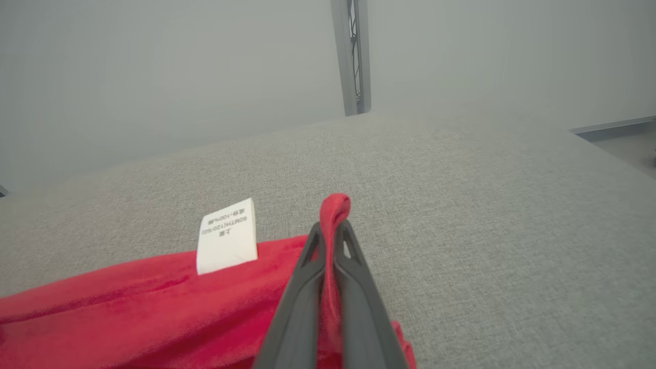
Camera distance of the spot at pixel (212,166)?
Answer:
Looks like 28.7 cm.
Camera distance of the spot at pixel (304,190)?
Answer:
Looks like 22.6 cm.
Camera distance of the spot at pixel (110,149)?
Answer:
Looks like 57.8 cm.
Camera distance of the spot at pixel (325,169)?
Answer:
Looks like 24.7 cm.
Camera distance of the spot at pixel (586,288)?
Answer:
Looks like 13.6 cm.
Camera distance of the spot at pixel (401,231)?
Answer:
Looks like 17.9 cm.
